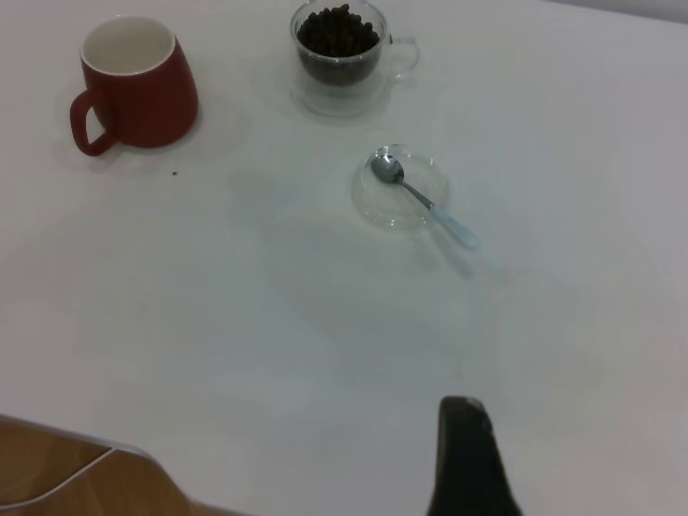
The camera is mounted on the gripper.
| the point at (616,120) distance to camera | 62.4 cm |
| further back: the point at (231,30) or the point at (83,499) | the point at (83,499) |
| more distant of the point at (605,289) / the point at (424,482) | the point at (605,289) |
| camera depth of the point at (69,276) | 53.2 cm |
| the point at (66,303) depth estimate | 51.9 cm |
